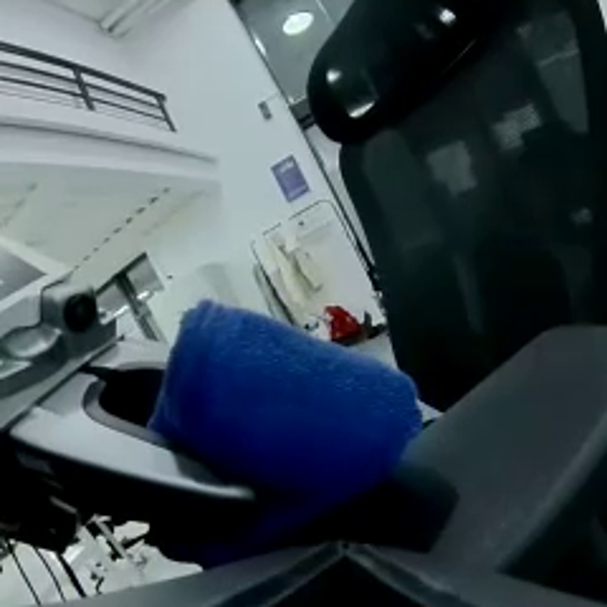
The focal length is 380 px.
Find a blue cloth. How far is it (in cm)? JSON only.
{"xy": [302, 418], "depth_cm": 12.0}
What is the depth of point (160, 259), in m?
4.30
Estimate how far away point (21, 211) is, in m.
2.43
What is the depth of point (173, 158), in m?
3.22
